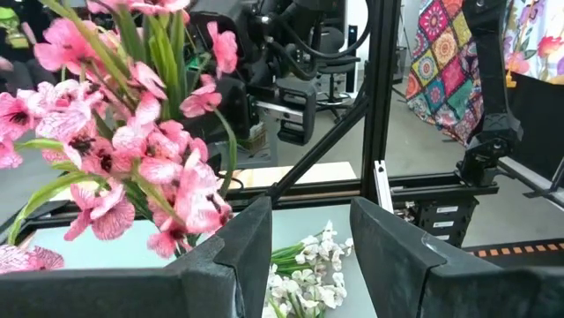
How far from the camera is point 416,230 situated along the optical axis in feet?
0.254

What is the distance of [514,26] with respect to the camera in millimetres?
1961

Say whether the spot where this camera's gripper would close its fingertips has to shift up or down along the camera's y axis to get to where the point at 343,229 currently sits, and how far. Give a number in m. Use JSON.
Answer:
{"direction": "down", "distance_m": 0.109}

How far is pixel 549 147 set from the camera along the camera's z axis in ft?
6.278

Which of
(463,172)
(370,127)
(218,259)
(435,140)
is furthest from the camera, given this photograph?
(435,140)

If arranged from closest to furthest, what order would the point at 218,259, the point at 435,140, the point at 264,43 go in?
the point at 218,259 → the point at 264,43 → the point at 435,140

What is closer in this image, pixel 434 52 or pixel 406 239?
pixel 406 239

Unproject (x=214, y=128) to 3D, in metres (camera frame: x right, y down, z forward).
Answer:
(-0.057, -0.027, 0.232)

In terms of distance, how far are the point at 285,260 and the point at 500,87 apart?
0.505 metres

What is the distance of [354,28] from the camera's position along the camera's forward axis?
3.511 m

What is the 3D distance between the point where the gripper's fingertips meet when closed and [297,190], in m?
0.538

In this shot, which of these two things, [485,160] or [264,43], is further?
[485,160]

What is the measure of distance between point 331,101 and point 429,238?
3.626 metres

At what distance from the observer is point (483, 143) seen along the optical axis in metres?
0.566

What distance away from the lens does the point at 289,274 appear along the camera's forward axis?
0.440m

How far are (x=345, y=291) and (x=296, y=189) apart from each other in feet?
0.869

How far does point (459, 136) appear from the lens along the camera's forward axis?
8.937 feet

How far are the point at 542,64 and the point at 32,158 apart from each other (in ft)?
14.432

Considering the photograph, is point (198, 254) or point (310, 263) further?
point (310, 263)

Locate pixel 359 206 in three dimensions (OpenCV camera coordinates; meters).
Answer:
(0.025, 0.015, 0.096)

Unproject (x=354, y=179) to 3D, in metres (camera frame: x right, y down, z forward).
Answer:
(0.162, 0.041, 0.663)

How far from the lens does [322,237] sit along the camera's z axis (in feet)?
1.564

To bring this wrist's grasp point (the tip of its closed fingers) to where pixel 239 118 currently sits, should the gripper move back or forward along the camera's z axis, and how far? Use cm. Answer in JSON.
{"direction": "forward", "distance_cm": 14.6}

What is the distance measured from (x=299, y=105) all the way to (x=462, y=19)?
3.122 metres

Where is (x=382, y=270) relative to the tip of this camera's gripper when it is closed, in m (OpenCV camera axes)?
(0.017, 0.011, -0.031)

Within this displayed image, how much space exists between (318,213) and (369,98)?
0.807 feet

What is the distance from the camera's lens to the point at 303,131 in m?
0.265
